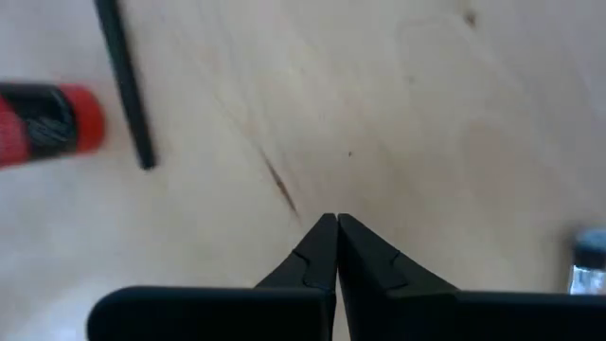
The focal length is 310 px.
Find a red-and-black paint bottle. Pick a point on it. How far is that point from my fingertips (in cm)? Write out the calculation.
Where the fingertips would meet: pixel (334, 227), depth ~ 11.0 cm
Red-and-black paint bottle: pixel (51, 115), depth ~ 12.3 cm
Ahead = object depth - fingertip depth = 12.3 - 11.0 = 1.3 cm
Right of the fingertips ~ -11.3 cm
Down from the fingertips ~ -4.3 cm
Distance = sqrt(ahead**2 + right**2 + down**2) = sqrt(1.3**2 + (-11.3)**2 + (-4.3)**2) = 12.2 cm
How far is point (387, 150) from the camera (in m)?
0.11
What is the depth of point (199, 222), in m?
0.14
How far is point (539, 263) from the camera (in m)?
0.11
